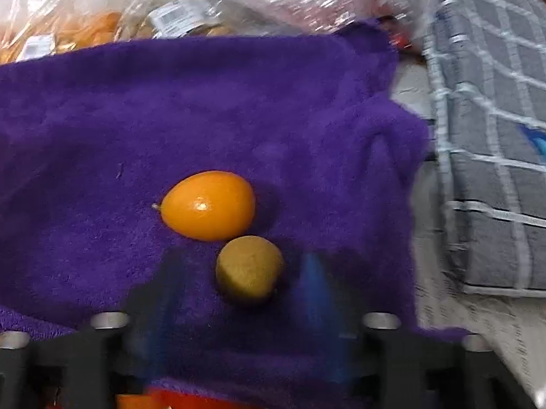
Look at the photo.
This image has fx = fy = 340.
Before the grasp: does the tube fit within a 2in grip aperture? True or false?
I can't tell, because I don't see any tube.
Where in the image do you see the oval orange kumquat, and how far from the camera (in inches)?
(209, 205), 5.4in
